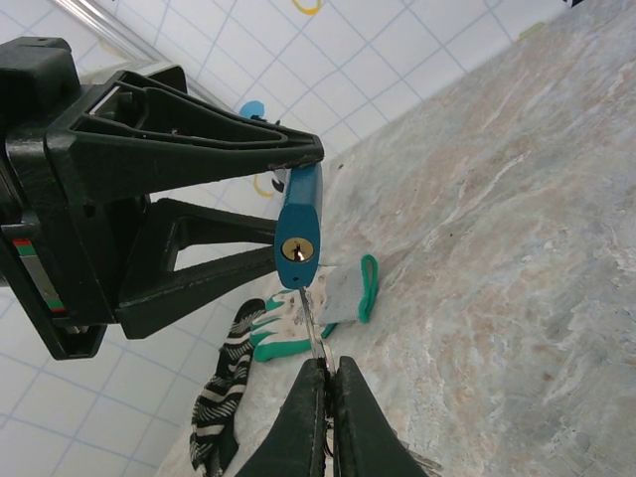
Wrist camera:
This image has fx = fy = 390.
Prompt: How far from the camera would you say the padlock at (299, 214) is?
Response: 4.8 inches.

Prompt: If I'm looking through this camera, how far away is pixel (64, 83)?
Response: 4.8 inches.

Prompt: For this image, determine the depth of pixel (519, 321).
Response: 9.5 inches.

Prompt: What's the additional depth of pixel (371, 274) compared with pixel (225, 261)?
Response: 9.0 inches.

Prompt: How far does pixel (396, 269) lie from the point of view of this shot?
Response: 14.8 inches.

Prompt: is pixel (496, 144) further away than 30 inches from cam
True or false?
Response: False.

